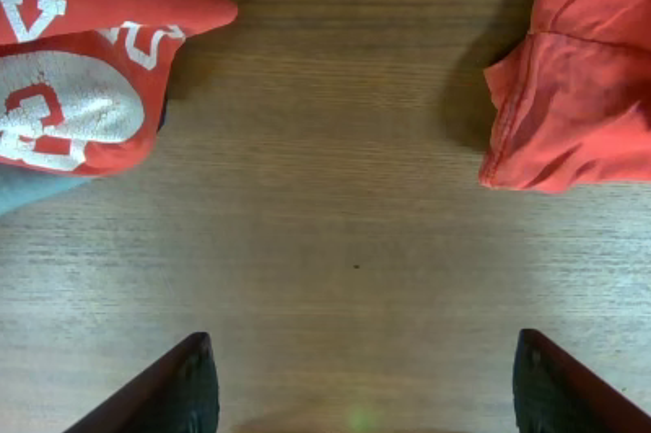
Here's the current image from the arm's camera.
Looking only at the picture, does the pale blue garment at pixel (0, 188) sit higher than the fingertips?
Yes.
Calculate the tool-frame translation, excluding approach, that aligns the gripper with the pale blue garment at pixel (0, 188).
Left by 16.1 centimeters, then down by 3.5 centimeters.
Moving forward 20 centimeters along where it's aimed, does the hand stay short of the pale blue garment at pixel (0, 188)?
No.
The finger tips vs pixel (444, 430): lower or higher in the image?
Higher.
